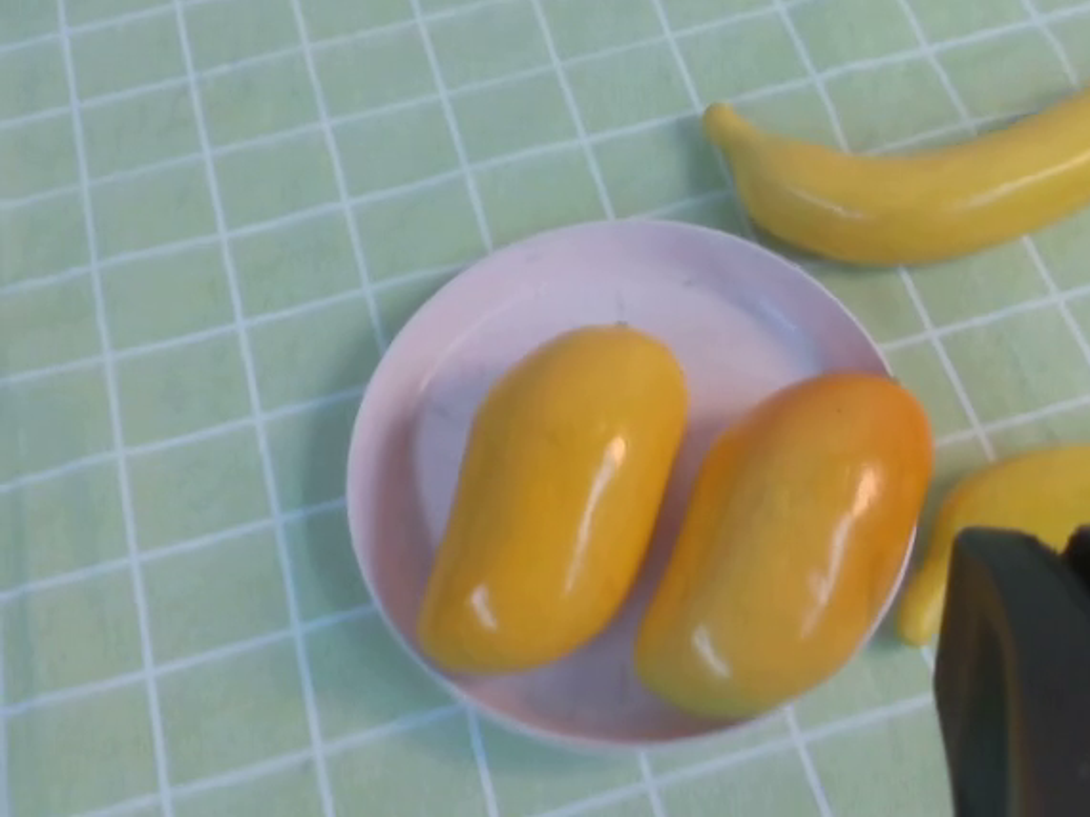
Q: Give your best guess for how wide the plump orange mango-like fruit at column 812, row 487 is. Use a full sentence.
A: From the image, the width of the plump orange mango-like fruit at column 812, row 487 is estimated at 0.064 metres.
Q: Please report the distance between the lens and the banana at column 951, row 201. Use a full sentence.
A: From the viewpoint of this photo, the banana at column 951, row 201 is 0.402 metres away.
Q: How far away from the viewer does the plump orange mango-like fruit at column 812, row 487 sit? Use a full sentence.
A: The range from the camera to the plump orange mango-like fruit at column 812, row 487 is 0.333 metres.
